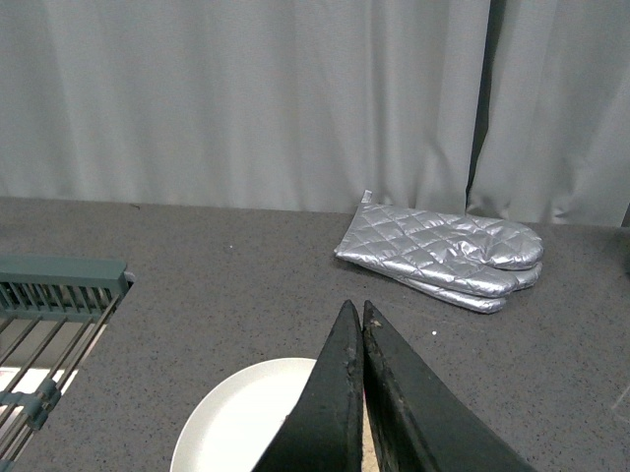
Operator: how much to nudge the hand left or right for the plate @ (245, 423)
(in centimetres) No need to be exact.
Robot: 7 cm left
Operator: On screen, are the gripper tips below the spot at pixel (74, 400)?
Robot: no
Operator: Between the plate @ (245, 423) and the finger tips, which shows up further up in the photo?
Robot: the finger tips
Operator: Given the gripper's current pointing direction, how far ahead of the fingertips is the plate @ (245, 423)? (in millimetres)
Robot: 142 mm
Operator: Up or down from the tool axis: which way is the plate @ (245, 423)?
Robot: down
